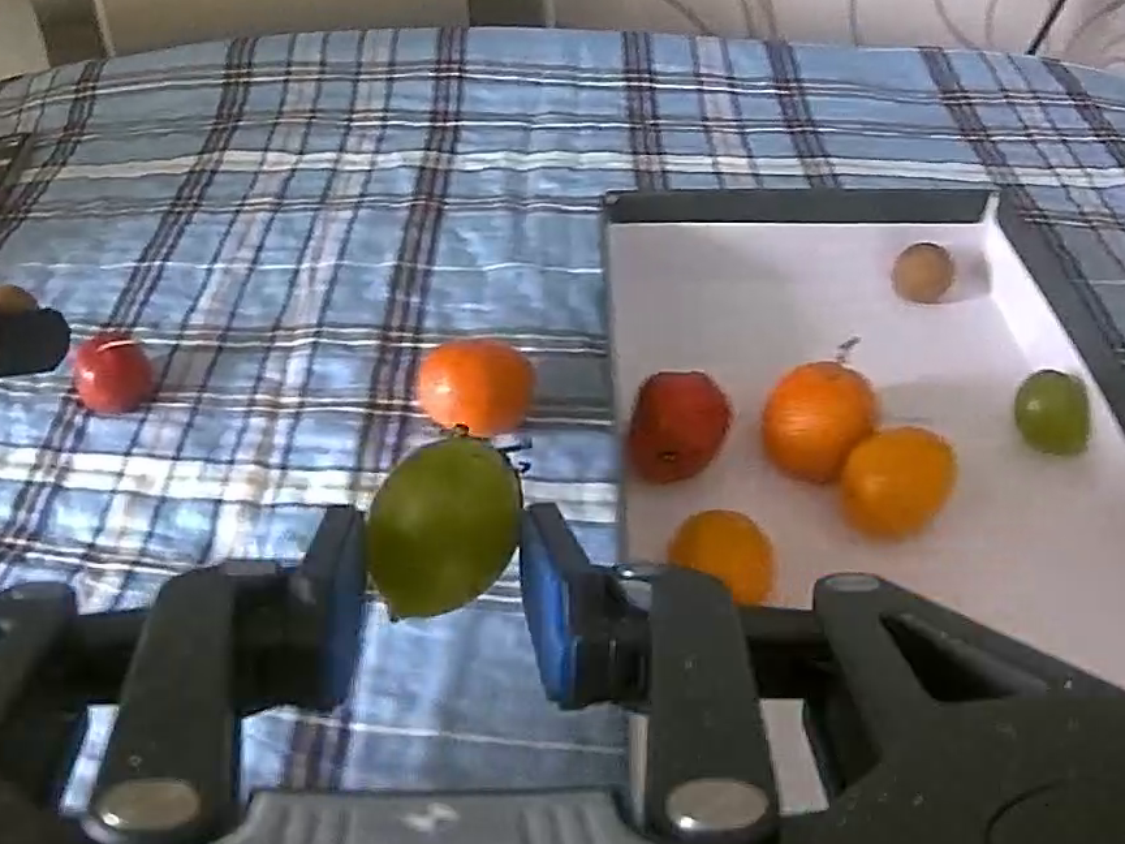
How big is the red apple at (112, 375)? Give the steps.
Physical span: about 3.2 cm
Endpoints: (88, 339), (135, 410)
Span in the image = sqrt((135 - 88)^2 + (410 - 339)^2) = 85 px
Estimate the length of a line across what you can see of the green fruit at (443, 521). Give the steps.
Physical span: about 2.7 cm
Endpoints: (443, 440), (443, 612)
Span in the image = 612 - 440 = 172 px
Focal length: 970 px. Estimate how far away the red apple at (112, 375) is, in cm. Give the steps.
Depth = focal length * physical span / span in the image = 970 * 3.2 / 85 = 36.5 cm
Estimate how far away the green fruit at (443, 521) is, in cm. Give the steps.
Depth = focal length * physical span / span in the image = 970 * 2.7 / 172 = 15.2 cm
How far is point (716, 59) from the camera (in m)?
0.535
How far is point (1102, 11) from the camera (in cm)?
60.7
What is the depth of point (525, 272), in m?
0.410
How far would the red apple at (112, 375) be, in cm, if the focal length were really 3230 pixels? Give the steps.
Depth = focal length * physical span / span in the image = 3230 * 3.2 / 85 = 121.6 cm
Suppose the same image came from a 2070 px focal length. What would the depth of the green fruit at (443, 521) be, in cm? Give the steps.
Depth = focal length * physical span / span in the image = 2070 * 2.7 / 172 = 32.5 cm
